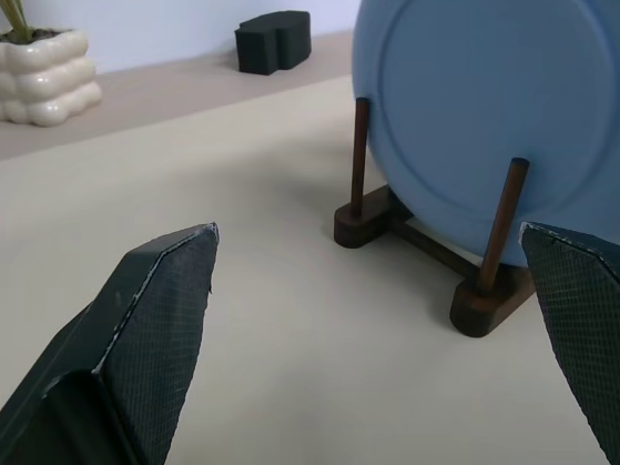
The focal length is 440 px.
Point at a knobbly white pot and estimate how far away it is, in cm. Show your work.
Pixel: (39, 82)
Endpoints: (33, 42), (41, 125)
Size in pixels = sqrt((41 - 33)^2 + (125 - 42)^2) = 83 px
Physical size ≈ 7.7 cm
Depth = focal length * physical size / size in pixels = 440 * 7.7 / 83 = 40.8 cm
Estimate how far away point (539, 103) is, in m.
0.169
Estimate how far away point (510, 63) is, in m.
0.172
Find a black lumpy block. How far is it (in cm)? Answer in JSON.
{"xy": [274, 42], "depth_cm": 56.9}
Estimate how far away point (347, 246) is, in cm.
27.7
